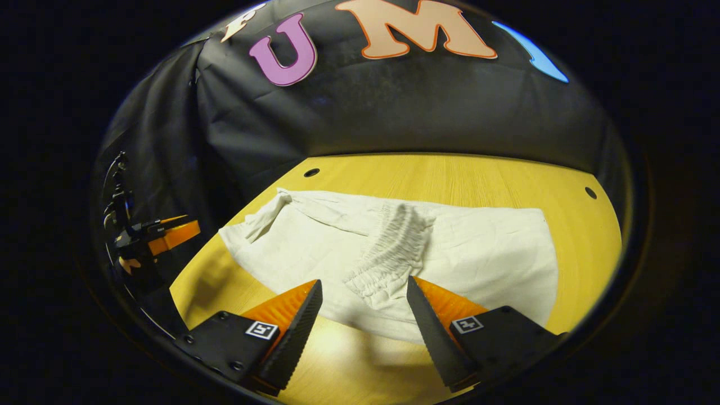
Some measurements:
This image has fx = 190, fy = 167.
Input: How far apart are the spot at pixel (280, 224) and the spot at pixel (369, 151) in real space, point to point? Tell me briefly.
Output: Roughly 398 millimetres.
Input: Can you tell how far the spot at pixel (259, 94) is from the camera? Tell me briefly.
Output: 460 millimetres or so.
Input: Which is the more distant of the spot at pixel (468, 176) and the spot at pixel (382, 139)? Answer in a sentence.
Output: The spot at pixel (382, 139) is farther.
Input: What's the range from the camera to the spot at pixel (276, 237)? Tell me briefly.
Output: Roughly 323 millimetres from the viewpoint.
Input: From the camera's point of view, is the spot at pixel (369, 151) or the spot at pixel (359, 179) farther away? Answer in a sentence.
Output: The spot at pixel (369, 151) is further away.
Input: Tell me how far into the scene the spot at pixel (280, 224) sits, measured from the camera. Tell me briefly.
Output: About 345 millimetres.
